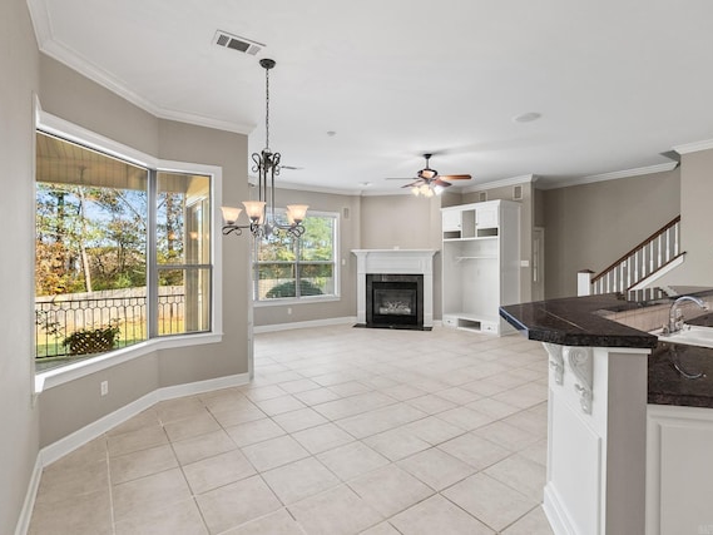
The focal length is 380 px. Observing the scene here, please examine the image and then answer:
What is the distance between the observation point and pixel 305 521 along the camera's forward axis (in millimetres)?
2098

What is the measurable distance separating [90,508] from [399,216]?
734 cm

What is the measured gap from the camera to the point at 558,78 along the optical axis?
3.36 meters

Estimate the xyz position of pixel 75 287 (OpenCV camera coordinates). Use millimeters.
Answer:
(-2363, 169, 3131)

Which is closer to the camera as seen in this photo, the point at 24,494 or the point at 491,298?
the point at 24,494

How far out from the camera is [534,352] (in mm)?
5973

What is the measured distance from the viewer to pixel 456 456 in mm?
2807

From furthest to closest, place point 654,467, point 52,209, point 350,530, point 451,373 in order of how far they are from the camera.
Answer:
point 451,373, point 52,209, point 350,530, point 654,467

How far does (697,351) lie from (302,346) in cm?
526

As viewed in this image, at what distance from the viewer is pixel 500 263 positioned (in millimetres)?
7218

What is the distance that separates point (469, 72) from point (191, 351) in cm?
383

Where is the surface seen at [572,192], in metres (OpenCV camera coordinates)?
(4.37, -1.53, 7.84)

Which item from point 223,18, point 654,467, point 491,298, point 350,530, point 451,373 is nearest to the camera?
point 654,467

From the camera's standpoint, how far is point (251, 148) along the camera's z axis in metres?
5.46

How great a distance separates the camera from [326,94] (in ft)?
11.9

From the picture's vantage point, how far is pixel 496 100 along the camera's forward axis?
3811 millimetres

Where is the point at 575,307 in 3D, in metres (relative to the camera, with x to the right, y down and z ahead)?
(1.27, 0.23, 2.24)

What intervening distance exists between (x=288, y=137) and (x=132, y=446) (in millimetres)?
3792

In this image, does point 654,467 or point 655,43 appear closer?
point 654,467

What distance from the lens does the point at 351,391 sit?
4203 millimetres

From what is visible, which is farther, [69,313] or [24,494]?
[69,313]

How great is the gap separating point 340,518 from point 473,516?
75 centimetres

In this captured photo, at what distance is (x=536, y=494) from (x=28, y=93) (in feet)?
12.8
